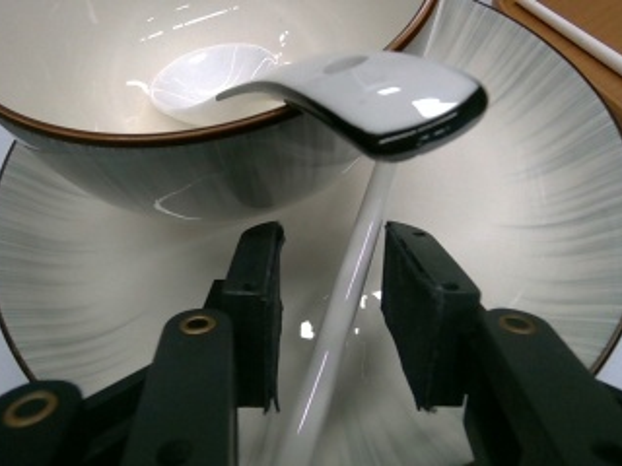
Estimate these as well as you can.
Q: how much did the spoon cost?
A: i can't tell the price of the spoon from a photo.
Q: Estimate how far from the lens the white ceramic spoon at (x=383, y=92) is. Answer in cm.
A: around 5.2 centimetres
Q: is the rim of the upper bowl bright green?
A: no, it's brown
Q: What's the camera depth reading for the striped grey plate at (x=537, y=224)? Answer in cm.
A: around 12.9 centimetres
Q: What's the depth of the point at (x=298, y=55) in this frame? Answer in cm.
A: around 14.0 centimetres
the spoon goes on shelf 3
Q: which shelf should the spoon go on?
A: the spoon should go on shelf 3.
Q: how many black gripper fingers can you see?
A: two
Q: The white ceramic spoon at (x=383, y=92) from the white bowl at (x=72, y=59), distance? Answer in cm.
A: around 10.4 centimetres
